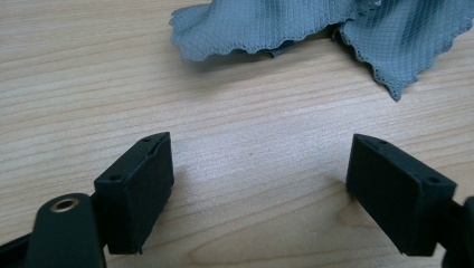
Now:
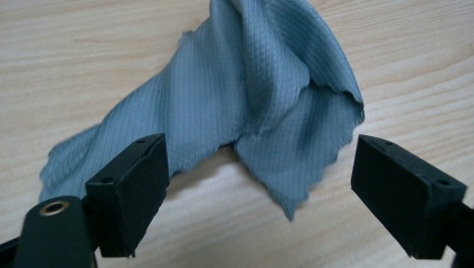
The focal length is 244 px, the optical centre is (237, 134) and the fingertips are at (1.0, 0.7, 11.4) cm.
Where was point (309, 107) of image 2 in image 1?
[415, 3]
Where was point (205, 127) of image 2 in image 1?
[313, 9]
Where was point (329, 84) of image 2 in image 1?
out of view
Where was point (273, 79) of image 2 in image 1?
out of view
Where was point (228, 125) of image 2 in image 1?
[336, 9]
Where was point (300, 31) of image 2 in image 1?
out of view
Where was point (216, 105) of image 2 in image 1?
out of view
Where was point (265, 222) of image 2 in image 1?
[370, 100]
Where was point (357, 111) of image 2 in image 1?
out of view
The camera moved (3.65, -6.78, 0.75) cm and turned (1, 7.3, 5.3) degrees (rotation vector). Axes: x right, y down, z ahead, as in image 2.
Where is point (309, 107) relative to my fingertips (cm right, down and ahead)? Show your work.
Same point in image 1: (415, 3)
Lens distortion: small
Without the rotation = (415, 3) rotated by (-1, -7.3, -5.3) degrees = (359, 5)
Disparity in y = 5 - 107 = -102 px
Pixels from centre = 5 - 134 = -129 px
Depth = (focal length × move down - pixels from centre × move ahead) / disparity = (244 × (-6.78) - (-129) × 0.75) / (-102) = (-1654.32 - (-96.75)) / (-102) = -1557.57 / (-102) = 15.3 cm
Right of the camera = (x - centre x) × depth / focal length = (309 - 237) × 15.3 / 244 = 4.5 cm
Down from the camera = (y - centre y) × depth / focal length = (107 - 134) × 15.3 / 244 = -1.7 cm
From the fingertips = (right, down, depth) - fingertips = (4.5, -1.7, 15.3) - (1.0, 0.7, 11.4) = (3.5, -2.4, 3.9) cm
Between the fingers? no
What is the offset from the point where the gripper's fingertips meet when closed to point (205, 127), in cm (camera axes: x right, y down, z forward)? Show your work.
Same point in image 1: (313, 9)
Lens distortion: small
Without the rotation = (313, 9) rotated by (-1, -7.3, -5.3) degrees = (268, 13)
Disparity in y = 13 - 127 = -114 px
Pixels from centre = 13 - 134 = -121 px
Depth = (focal length × move down - pixels from centre × move ahead) / disparity = (244 × (-6.78) - (-121) × 0.75) / (-114) = (-1654.32 - (-90.75)) / (-114) = -1563.57 / (-114) = 13.7 cm
Right of the camera = (x - centre x) × depth / focal length = (205 - 237) × 13.7 / 244 = -1.8 cm
Down from the camera = (y - centre y) × depth / focal length = (127 - 134) × 13.7 / 244 = -0.4 cm
From the fingertips = (right, down, depth) - fingertips = (-1.8, -0.4, 13.7) - (1.0, 0.7, 11.4) = (-2.8, -1.1, 2.3) cm
Between the fingers? no
